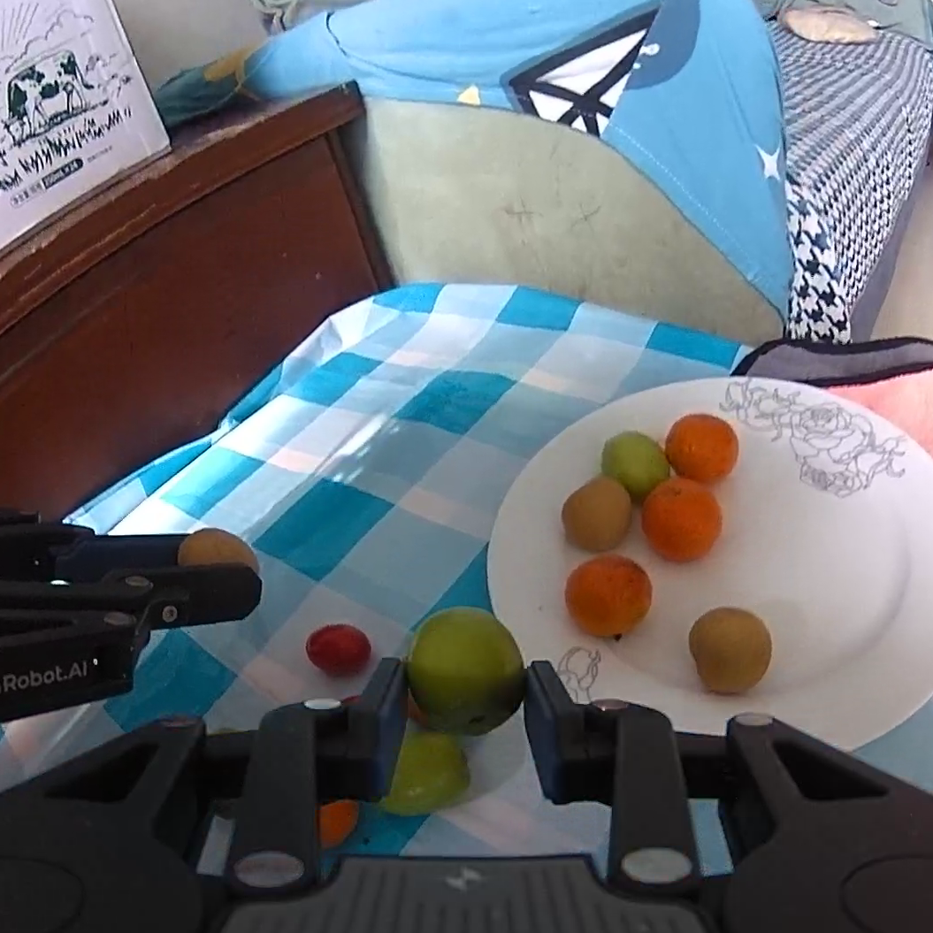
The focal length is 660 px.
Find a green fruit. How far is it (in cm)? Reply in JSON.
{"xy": [462, 661], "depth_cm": 13.7}
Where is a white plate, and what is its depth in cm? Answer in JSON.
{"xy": [846, 542], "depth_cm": 23.6}
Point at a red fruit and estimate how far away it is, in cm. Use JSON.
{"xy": [340, 650], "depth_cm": 25.6}
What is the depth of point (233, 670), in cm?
27.6
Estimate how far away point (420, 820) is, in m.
0.210
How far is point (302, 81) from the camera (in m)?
0.431
